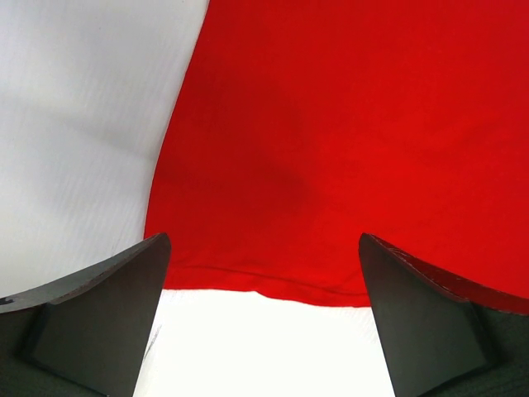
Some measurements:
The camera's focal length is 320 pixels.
Are my finger tips less than 1.8 in off from the red cloth near (335, 120)?
=> Nope.
